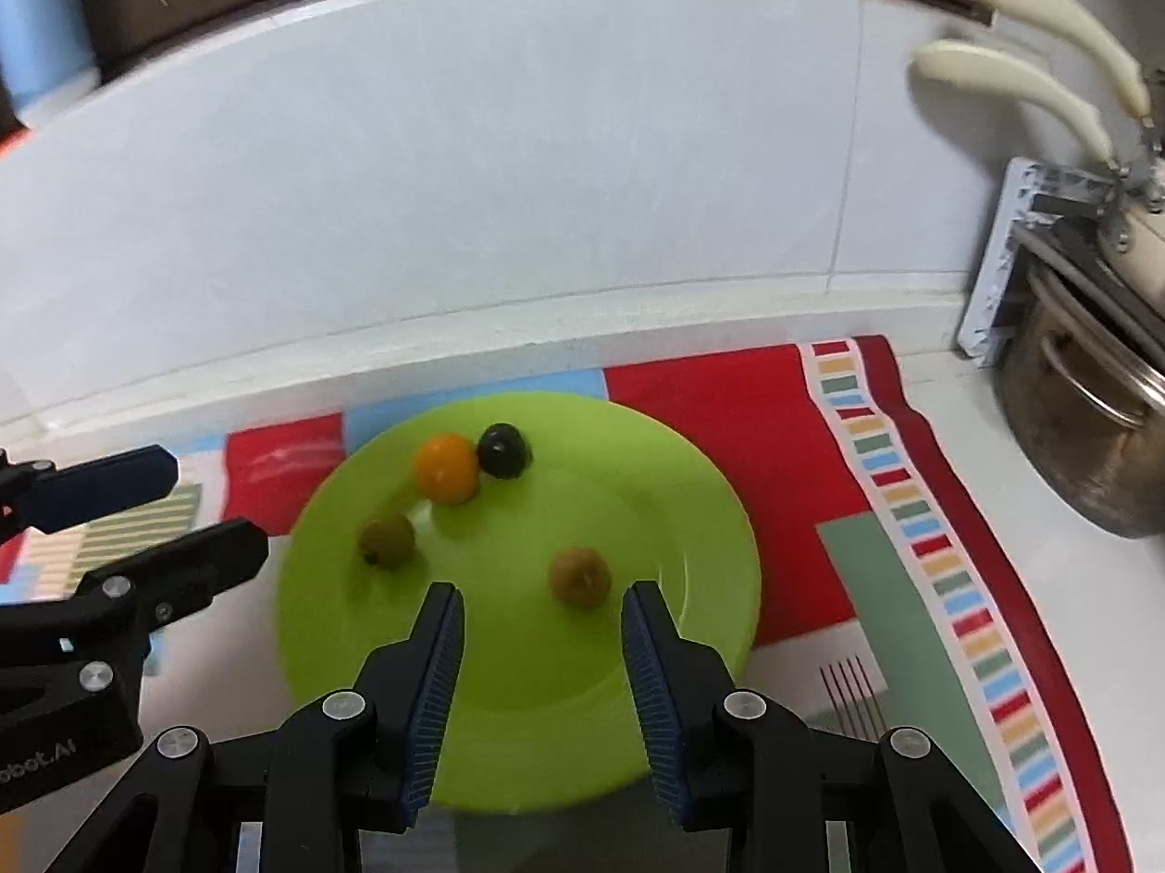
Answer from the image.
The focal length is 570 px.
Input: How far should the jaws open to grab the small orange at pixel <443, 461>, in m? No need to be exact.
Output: 0.03 meters.
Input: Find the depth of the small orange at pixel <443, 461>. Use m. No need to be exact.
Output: 0.28 meters.
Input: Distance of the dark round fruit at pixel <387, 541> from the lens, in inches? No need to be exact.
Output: 10 inches.
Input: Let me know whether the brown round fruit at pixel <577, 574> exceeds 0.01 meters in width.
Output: Yes.
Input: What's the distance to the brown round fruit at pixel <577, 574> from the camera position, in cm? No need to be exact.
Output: 23 centimeters.
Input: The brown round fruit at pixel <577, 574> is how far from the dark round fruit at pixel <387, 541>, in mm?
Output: 91 millimeters.
